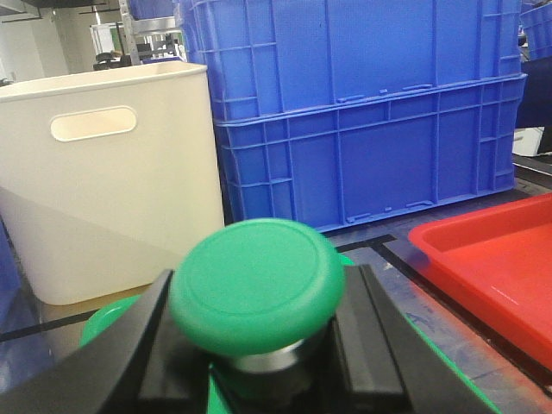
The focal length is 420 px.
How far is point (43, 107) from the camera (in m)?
0.398
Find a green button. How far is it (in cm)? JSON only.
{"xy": [257, 286], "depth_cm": 8.5}
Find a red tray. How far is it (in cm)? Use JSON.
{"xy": [489, 254], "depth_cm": 46.5}
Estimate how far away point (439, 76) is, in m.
0.541
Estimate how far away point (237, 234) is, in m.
0.100
